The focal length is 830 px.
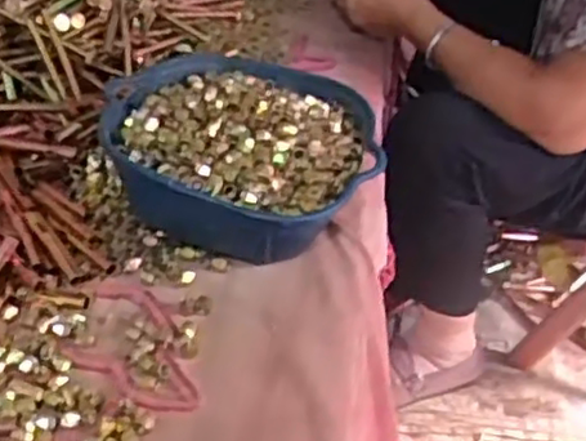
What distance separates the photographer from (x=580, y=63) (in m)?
0.87

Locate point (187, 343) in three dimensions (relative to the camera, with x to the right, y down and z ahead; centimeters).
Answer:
(-8.0, 9.3, 62.2)

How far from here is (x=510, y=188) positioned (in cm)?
94.7

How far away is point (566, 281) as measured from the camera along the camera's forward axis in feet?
3.79

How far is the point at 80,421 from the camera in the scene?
55.6 centimetres

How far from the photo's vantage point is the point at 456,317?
109.6 centimetres

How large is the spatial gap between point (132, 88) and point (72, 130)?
0.267 ft

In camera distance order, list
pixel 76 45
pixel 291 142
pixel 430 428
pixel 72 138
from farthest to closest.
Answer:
pixel 430 428, pixel 76 45, pixel 72 138, pixel 291 142

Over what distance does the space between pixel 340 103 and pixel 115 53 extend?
0.27 m

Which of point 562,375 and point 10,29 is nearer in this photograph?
point 10,29

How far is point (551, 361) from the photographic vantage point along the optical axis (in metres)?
1.27

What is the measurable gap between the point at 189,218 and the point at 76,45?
0.31m

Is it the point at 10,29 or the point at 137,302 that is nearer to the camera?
the point at 137,302

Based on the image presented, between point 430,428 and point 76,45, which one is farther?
point 430,428

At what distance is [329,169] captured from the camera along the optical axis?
0.69 meters

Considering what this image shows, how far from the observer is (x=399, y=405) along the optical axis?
117.6cm

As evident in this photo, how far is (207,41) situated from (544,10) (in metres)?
0.44

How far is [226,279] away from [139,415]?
6.20 inches

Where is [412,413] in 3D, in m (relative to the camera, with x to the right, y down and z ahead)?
(0.170, 0.273, 1.170)

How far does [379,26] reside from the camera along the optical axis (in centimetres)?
103.1

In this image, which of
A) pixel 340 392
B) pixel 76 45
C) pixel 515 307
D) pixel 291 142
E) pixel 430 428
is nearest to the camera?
pixel 340 392

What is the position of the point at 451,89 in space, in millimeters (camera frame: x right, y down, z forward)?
(176, -144, 939)

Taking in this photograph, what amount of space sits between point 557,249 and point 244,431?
0.66 m
